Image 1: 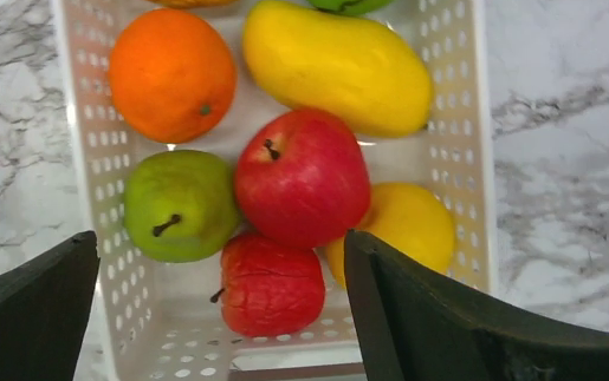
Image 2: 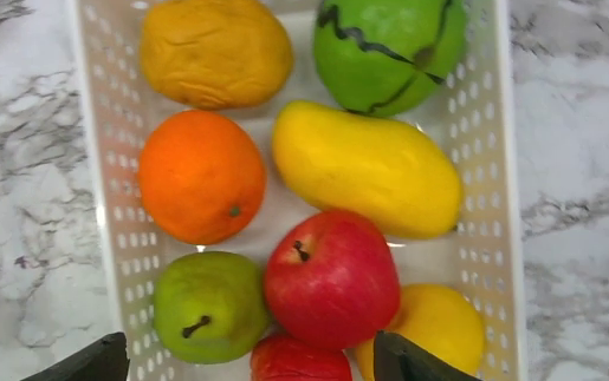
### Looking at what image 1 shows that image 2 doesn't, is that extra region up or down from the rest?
down

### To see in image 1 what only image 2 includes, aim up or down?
up

